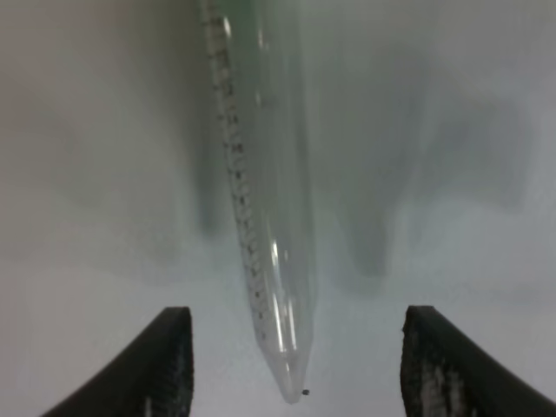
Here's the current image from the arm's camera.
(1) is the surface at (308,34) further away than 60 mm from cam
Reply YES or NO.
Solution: YES
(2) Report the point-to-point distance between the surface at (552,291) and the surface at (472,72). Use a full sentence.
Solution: The direct distance between the surface at (552,291) and the surface at (472,72) works out to 67 mm.
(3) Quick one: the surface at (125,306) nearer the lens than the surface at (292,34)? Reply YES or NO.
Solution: NO
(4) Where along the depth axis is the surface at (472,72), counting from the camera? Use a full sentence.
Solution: The camera is separated from the surface at (472,72) by 129 mm.
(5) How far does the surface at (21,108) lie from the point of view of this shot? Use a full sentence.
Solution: The range from the camera to the surface at (21,108) is 142 mm.
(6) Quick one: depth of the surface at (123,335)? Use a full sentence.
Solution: The camera sees the surface at (123,335) at a depth of 168 mm.
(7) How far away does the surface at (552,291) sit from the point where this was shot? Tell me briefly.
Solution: The surface at (552,291) sits 149 mm from the camera.
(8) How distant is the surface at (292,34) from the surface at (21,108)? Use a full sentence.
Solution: The distance of the surface at (21,108) from the surface at (292,34) is about 75 mm.
